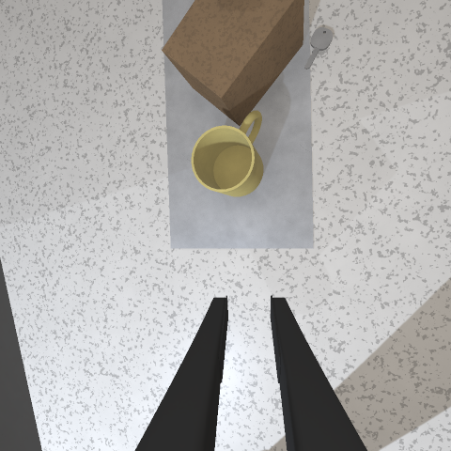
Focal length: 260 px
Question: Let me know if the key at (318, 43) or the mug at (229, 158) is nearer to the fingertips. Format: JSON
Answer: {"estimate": "mug"}

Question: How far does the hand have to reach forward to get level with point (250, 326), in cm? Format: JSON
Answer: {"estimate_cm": 20.6}

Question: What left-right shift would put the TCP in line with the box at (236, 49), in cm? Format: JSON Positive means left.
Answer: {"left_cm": 1.4}

